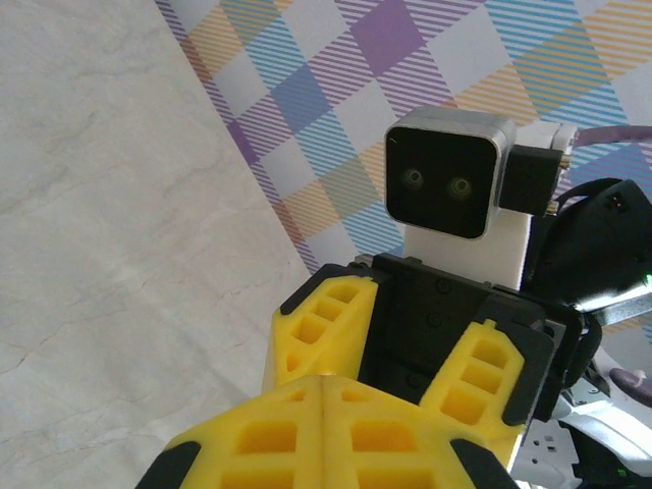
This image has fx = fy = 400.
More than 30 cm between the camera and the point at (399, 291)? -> nope
